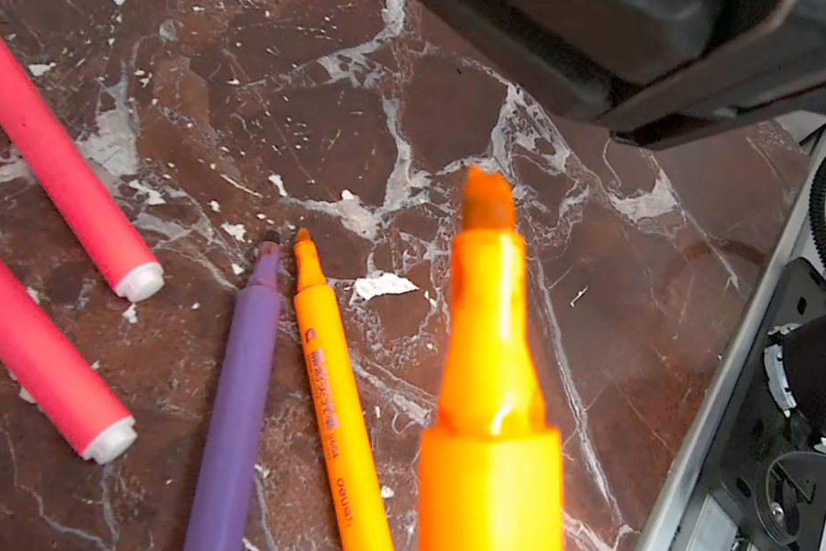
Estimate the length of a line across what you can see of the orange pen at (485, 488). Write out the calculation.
True size: about 1.4 cm
Edge pixels: (421, 488), (561, 488)
Size in pixels = 561 - 421 = 140 px
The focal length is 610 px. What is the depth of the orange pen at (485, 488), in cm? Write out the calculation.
Depth = focal length * true size / size in pixels = 610 * 1.4 / 140 = 6.1 cm
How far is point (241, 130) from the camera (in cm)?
25.5
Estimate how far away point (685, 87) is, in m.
0.09
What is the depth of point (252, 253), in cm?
23.4
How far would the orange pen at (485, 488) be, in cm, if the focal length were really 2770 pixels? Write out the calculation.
Depth = focal length * true size / size in pixels = 2770 * 1.4 / 140 = 27.7 cm
